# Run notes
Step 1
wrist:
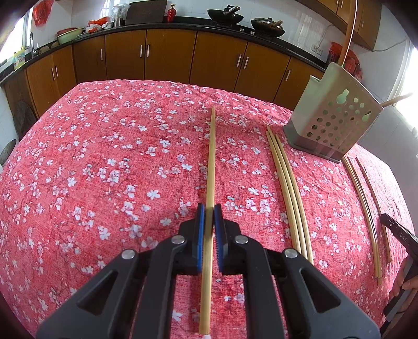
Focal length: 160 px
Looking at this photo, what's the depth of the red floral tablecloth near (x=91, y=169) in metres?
around 0.129 meters
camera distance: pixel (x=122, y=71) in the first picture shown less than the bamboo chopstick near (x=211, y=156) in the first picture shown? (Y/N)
N
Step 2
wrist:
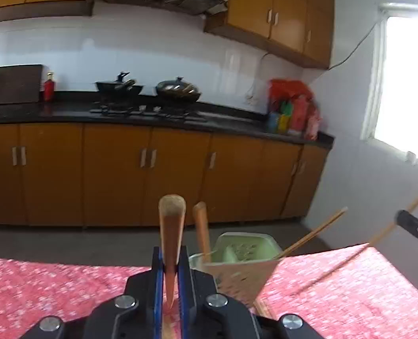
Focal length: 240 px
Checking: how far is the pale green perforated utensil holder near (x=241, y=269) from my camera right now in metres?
around 0.312 meters
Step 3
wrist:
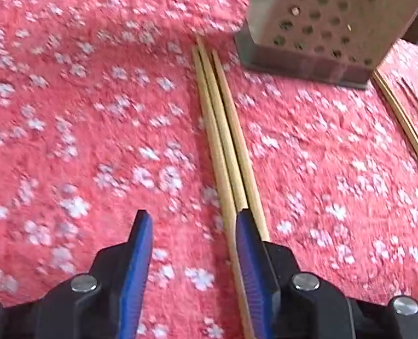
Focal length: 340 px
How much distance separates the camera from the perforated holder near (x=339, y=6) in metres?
around 0.210 meters
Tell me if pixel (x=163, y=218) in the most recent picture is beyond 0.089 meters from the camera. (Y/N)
Y
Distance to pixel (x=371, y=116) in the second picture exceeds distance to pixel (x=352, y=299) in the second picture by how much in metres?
around 1.188 meters
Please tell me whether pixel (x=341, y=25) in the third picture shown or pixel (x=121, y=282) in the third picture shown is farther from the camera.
pixel (x=341, y=25) in the third picture shown
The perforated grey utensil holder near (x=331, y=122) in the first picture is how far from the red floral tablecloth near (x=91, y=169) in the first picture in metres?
around 0.302 meters
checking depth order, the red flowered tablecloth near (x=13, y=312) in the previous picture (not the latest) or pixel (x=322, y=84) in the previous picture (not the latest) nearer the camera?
the red flowered tablecloth near (x=13, y=312) in the previous picture (not the latest)
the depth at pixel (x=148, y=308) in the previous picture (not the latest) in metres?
around 0.070 meters
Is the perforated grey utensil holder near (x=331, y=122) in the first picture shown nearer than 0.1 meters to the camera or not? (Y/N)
N
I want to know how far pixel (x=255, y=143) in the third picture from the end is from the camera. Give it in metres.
around 0.202 meters
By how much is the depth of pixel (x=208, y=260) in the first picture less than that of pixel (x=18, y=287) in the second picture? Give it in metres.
0.177 meters
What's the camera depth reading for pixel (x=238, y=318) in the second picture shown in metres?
around 0.066 meters
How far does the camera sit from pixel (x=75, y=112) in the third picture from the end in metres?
around 0.179 meters
